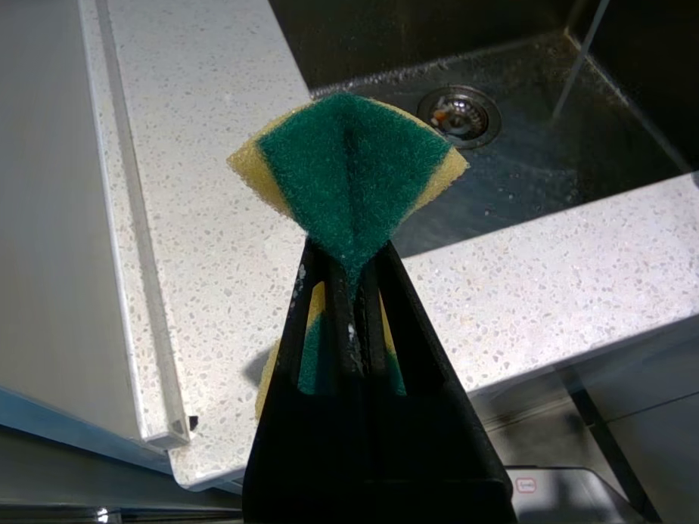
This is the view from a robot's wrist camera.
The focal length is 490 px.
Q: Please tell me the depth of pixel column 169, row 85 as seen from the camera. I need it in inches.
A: about 16.8 inches
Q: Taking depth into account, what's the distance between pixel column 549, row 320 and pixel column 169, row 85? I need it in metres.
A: about 0.365 metres
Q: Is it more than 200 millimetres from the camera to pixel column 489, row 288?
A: yes
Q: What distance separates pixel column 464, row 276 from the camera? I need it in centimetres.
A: about 35.8 centimetres
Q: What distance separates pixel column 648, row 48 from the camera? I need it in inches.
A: about 27.9 inches
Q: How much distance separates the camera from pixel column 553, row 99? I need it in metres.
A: about 0.751 metres
